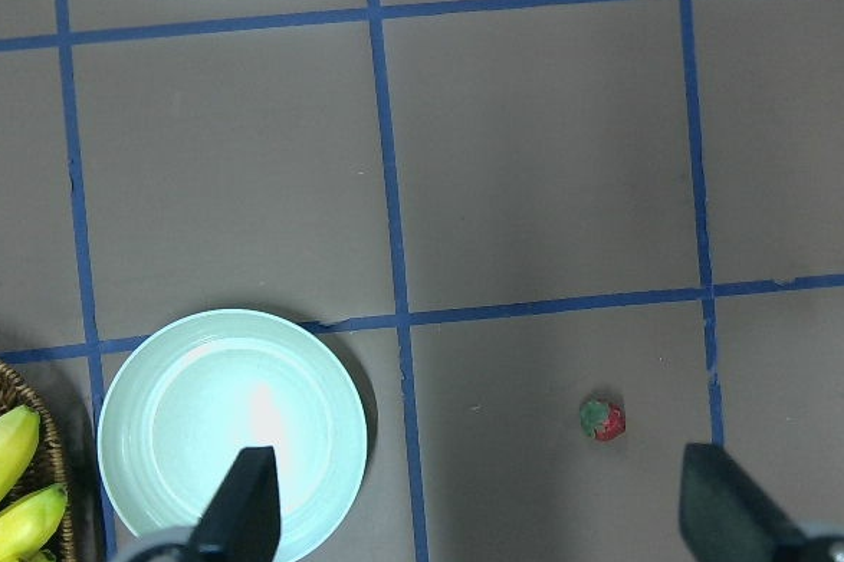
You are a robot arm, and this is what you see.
### I want to know the distance between the gripper fingertips and the plate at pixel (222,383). Report lengths in inches. Leave out the unit.
15.2

